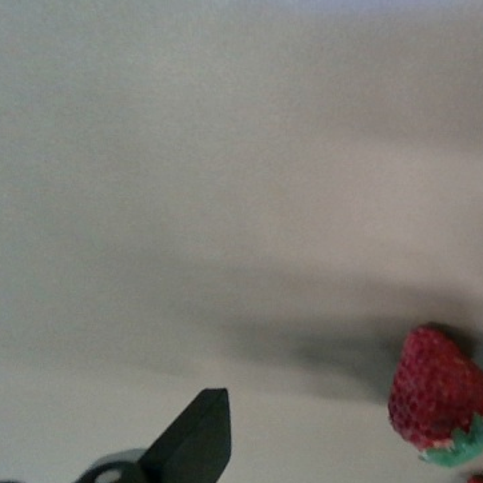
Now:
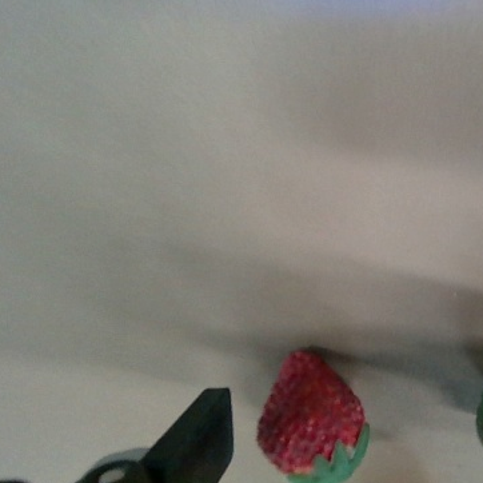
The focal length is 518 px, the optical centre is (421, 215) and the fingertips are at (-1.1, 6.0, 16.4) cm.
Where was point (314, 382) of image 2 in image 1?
[442, 356]
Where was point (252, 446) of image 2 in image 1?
[381, 425]
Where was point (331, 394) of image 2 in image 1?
[460, 368]
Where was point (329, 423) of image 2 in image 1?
[462, 396]
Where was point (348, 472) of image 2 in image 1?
out of view
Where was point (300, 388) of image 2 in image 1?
[429, 363]
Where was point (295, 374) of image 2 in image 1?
[422, 349]
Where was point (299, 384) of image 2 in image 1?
[427, 359]
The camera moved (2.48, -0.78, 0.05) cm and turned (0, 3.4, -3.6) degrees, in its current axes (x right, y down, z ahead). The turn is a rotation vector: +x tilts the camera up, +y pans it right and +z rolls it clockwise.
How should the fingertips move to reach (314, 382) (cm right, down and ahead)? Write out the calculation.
Same point in image 1: (442, 356)
Lens distortion: small
Corrected for the turn = (442, 356) rotated by (0, -3.4, 3.6) degrees = (402, 356)
Disparity in x = 402 - 314 = 88 px
Pixels from centre = 402 - 421 = -19 px
Depth = (focal length * move right - pixels from centre * move ahead) / disparity = (518 * 2.48 - (-19) * 0.05) / 88 = (1284.64 - (-0.95)) / 88 = 1285.59 / 88 = 14.6 cm
Right of the camera = (x - centre x) * depth / focal length = (314 - 421) * 14.6 / 518 = -3.0 cm
Down from the camera = (y - centre y) * depth / focal length = (382 - 215) * 14.6 / 518 = 4.7 cm
Offset = (right, down, depth) - fingertips = (-3.0, 4.7, 14.6) - (-1.1, 6.0, 16.4) = (-1.9, -1.3, -1.8) cm
If I closed now, would that point be between the fingertips? maybe
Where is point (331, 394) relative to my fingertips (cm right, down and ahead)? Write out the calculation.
Same point in image 1: (460, 368)
Lens distortion: small
Corrected for the turn = (460, 368) rotated by (0, -3.4, 3.6) degrees = (420, 369)
Disparity in x = 420 - 331 = 89 px
Pixels from centre = 420 - 421 = -1 px
Depth = (focal length * move right - pixels from centre * move ahead) / disparity = (518 * 2.48 - (-1) * 0.05) / 89 = (1284.64 - (-0.05)) / 89 = 1284.69 / 89 = 14.4 cm
Right of the camera = (x - centre x) * depth / focal length = (331 - 421) * 14.4 / 518 = -2.5 cm
Down from the camera = (y - centre y) * depth / focal length = (394 - 215) * 14.4 / 518 = 5.0 cm
Offset = (right, down, depth) - fingertips = (-2.5, 5.0, 14.4) - (-1.1, 6.0, 16.4) = (-1.4, -1.0, -2.0) cm
If I closed now, would that point be between the fingertips? maybe
